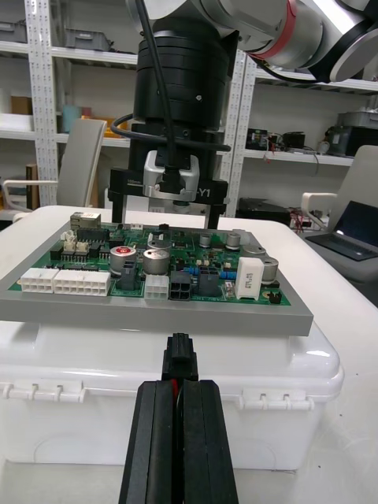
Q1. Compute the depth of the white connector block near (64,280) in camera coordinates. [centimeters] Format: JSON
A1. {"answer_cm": 18}

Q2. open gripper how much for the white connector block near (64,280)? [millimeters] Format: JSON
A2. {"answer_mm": 15}

